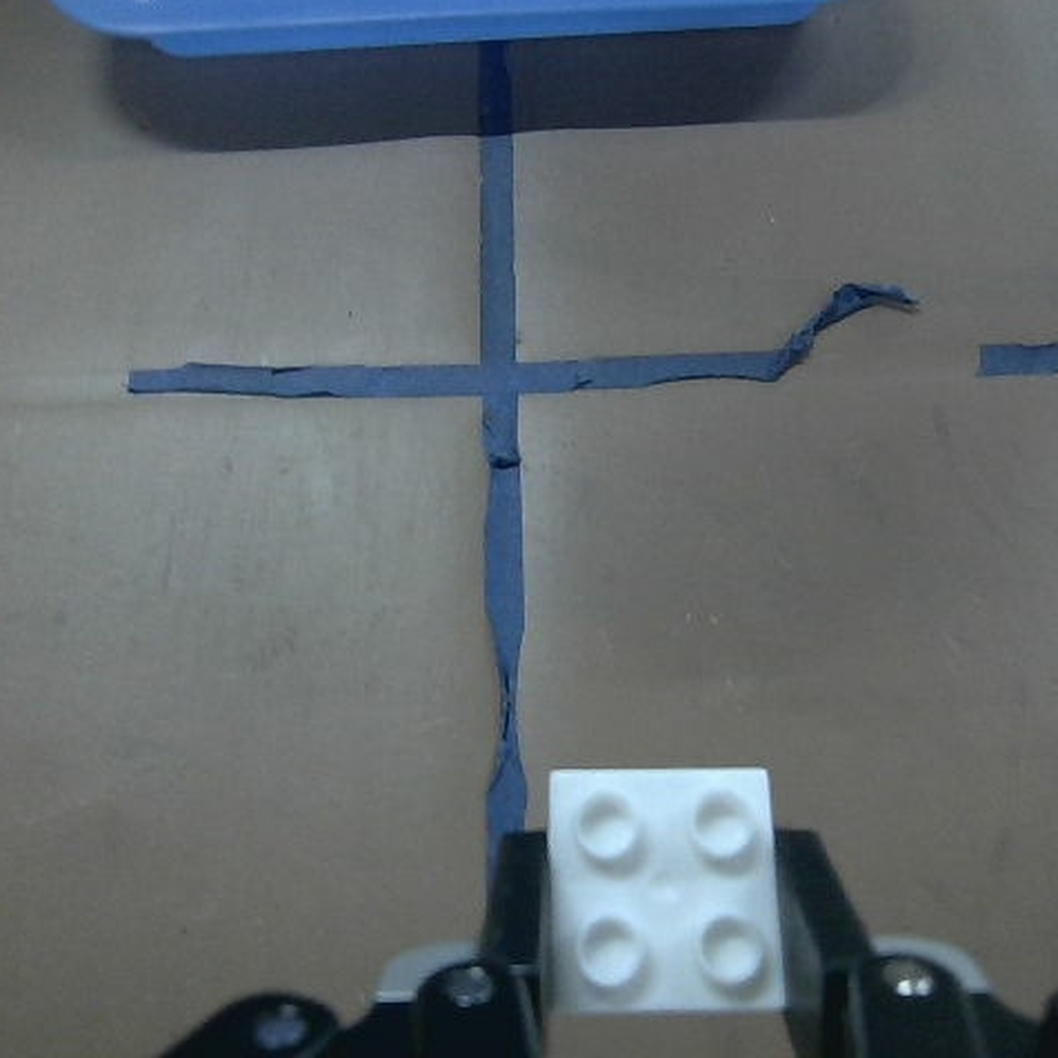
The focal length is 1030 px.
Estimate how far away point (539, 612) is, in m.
0.261
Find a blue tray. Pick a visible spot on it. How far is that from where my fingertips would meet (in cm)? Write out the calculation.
Where the fingertips would meet: at (660, 904), depth ≈ 16.0 cm
Blue tray: at (185, 23), depth ≈ 29.2 cm
Forward = object depth − fingertip depth = 29.2 − 16.0 = 13.2 cm
Right of the fingertips ≈ -12.7 cm
Down from the fingertips ≈ -20.1 cm
Total distance = √(forward² + right² + down²) = √(13.2² + (-12.7)² + (-20.1)²) = 27.2 cm
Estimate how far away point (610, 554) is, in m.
0.267
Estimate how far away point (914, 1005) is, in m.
0.108
